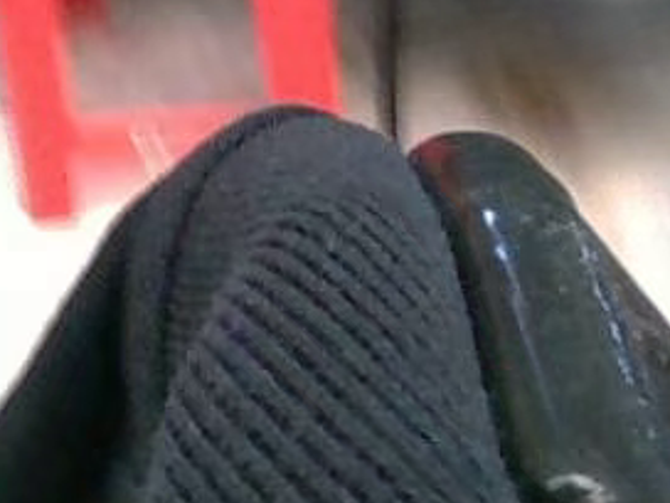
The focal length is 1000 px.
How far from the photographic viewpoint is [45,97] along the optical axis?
34.89 inches

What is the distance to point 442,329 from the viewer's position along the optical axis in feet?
0.206

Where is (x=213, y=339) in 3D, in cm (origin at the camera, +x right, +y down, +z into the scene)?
(-0.8, 0.5, 6.1)

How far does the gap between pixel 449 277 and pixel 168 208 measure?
2.3 cm

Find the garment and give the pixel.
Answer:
[198, 484]

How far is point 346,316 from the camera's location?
61 millimetres

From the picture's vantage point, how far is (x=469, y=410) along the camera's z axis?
0.198 ft

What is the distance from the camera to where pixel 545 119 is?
108.5cm

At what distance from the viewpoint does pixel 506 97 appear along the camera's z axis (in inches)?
43.39

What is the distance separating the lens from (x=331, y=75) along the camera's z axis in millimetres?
904

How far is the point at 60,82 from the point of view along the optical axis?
87.6cm

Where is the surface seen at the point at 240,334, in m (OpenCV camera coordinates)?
(-0.006, 0.005, 0.061)
